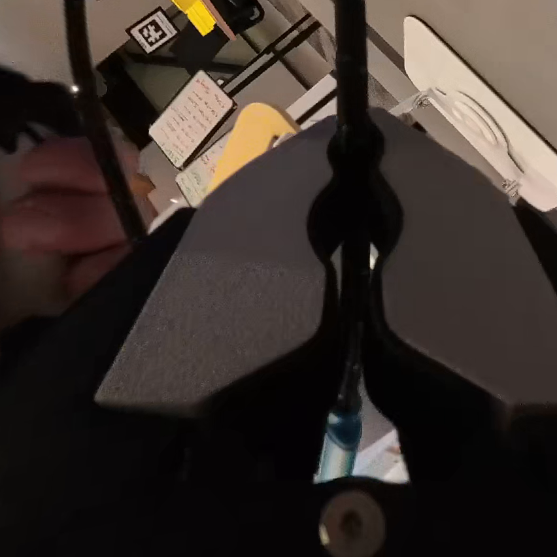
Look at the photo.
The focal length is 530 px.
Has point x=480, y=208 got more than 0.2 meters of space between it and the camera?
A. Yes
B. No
B.
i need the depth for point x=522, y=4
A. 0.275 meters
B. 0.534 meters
A.
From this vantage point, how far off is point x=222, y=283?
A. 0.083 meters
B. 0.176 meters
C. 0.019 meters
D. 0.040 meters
A.
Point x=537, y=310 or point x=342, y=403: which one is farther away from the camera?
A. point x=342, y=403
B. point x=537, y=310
A.
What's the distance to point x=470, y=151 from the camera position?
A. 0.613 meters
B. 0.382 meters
A.
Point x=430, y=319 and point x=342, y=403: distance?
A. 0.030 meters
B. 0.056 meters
B.
